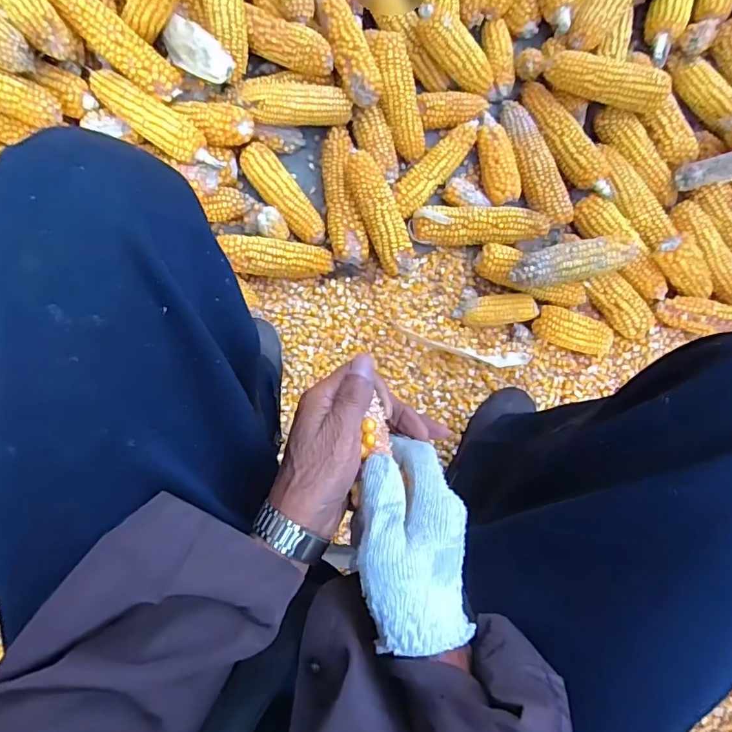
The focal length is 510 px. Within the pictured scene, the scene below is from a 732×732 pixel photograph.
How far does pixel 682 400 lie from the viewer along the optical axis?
28.8cm

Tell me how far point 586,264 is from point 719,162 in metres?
0.248

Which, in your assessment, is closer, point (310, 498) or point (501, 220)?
point (310, 498)

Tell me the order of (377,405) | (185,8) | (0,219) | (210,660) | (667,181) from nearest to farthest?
(0,219)
(210,660)
(377,405)
(185,8)
(667,181)

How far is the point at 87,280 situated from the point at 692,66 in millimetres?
858

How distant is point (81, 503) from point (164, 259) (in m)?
0.128

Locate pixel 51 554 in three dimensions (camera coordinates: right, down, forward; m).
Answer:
(-0.160, 0.096, 0.260)

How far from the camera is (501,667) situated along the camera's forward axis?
0.276m

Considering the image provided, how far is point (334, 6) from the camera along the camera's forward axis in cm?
63.4

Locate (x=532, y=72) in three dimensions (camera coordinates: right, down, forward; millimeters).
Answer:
(227, -400, 695)

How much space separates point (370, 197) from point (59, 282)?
46.1 centimetres

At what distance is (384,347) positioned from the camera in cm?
68.0

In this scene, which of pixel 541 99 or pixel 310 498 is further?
pixel 541 99

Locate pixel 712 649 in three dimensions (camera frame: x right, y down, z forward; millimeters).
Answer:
(188, 154, 277)

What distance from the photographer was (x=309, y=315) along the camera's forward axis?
0.674 m

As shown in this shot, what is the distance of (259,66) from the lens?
0.702 metres

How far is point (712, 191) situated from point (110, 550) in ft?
2.708

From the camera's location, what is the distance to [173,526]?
0.841 ft

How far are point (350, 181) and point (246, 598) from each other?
0.517m

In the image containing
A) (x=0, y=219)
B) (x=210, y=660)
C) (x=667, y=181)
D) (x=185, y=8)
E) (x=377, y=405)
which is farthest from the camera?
(x=667, y=181)

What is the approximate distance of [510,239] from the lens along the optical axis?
680 millimetres

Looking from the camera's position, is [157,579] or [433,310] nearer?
[157,579]

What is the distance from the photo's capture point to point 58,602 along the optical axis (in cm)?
25.1
